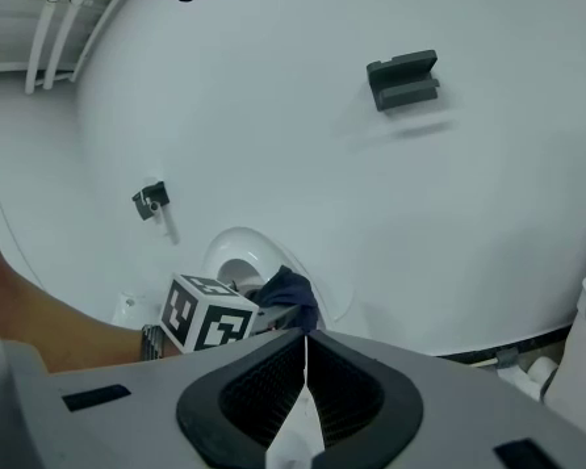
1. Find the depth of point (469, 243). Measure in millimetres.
463 mm
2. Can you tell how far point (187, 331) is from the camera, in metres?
0.169 m
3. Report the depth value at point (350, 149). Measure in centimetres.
51.8 cm
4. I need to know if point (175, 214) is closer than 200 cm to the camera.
yes
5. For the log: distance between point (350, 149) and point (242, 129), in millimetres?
368 mm
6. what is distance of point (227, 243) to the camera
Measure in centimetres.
43.0 cm
